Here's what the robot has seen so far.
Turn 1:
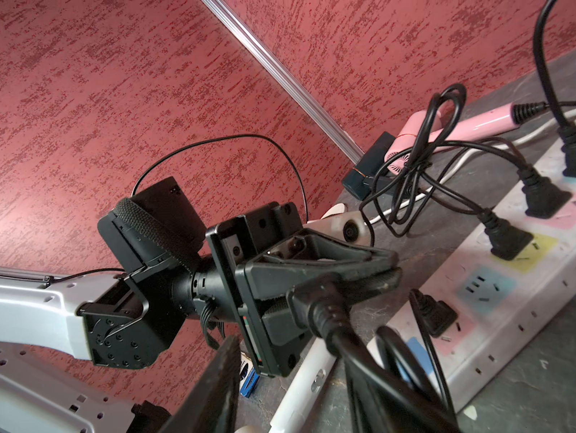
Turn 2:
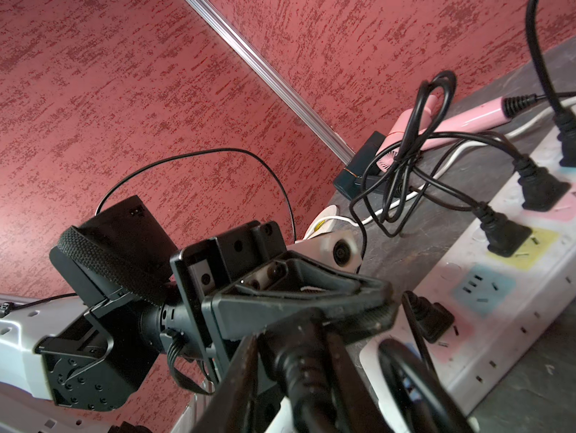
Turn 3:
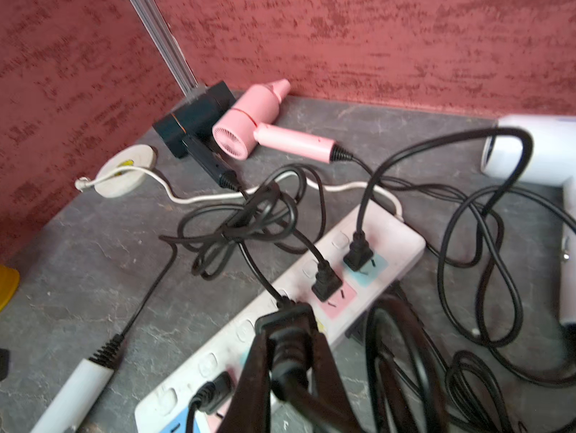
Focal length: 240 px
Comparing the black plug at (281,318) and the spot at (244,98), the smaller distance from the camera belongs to the black plug at (281,318).
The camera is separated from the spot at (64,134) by 496mm.
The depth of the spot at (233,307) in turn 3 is 282mm.
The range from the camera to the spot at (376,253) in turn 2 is 372mm.
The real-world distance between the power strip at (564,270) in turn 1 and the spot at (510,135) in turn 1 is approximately 241mm.
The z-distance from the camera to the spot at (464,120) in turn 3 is 344mm.
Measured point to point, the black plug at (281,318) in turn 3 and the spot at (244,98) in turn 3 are 374mm apart.
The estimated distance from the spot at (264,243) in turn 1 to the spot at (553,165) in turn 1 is 268mm.
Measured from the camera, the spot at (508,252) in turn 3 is 239mm away.
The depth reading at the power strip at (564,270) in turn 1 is 167mm.
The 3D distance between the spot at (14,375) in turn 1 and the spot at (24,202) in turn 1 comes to 446mm.
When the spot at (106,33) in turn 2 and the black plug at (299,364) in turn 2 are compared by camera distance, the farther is the spot at (106,33) in turn 2.
